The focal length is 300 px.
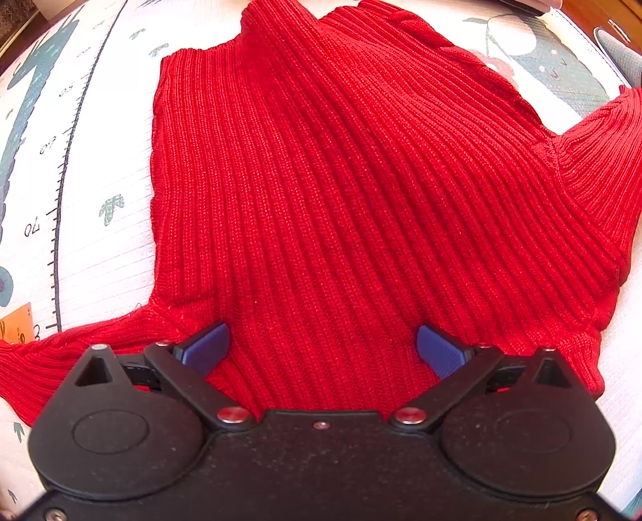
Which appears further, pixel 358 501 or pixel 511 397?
pixel 511 397

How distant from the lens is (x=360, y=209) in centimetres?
12.3

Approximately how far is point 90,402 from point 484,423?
0.092 metres

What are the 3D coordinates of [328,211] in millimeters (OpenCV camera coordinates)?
(2, -20, 123)

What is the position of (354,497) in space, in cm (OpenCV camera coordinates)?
(0.5, 4.0, 3.8)

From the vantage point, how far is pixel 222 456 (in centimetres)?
4.6

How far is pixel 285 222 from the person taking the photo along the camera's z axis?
12.2 cm

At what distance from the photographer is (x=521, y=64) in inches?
4.83

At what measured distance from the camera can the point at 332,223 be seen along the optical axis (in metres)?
0.123

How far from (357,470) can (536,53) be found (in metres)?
0.242

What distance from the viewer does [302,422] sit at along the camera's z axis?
58 millimetres

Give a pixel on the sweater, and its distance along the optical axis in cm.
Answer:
[341, 192], 12.3 cm

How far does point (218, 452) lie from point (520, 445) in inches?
2.41

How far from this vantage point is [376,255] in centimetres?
12.4

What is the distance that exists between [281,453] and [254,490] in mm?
10

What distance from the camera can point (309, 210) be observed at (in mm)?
123
